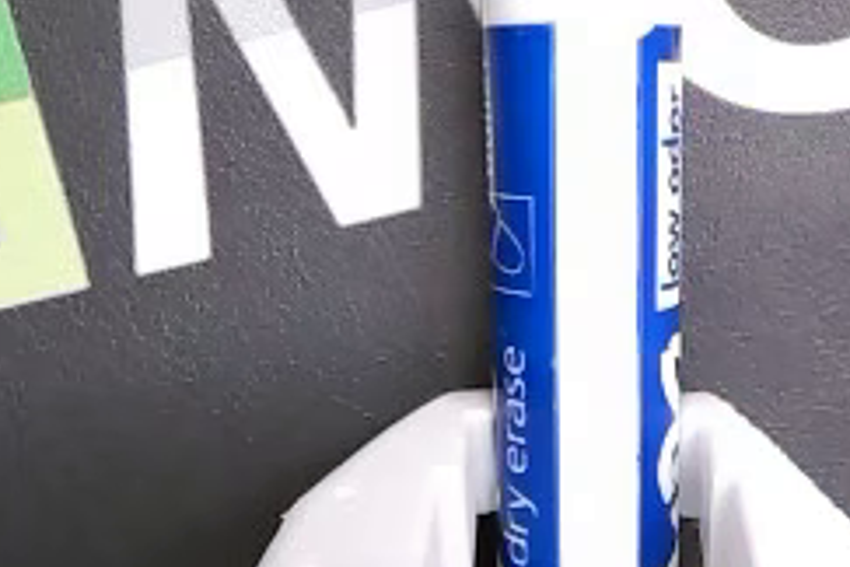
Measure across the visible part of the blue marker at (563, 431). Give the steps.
Real size ≈ 2.1 cm
Edge pixels: (498, 433), (676, 428)
Apparent size = √((676 − 498)² + (433 − 428)²) = 178 px
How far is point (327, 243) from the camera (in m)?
0.158
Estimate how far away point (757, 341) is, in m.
0.159
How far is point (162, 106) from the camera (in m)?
0.156
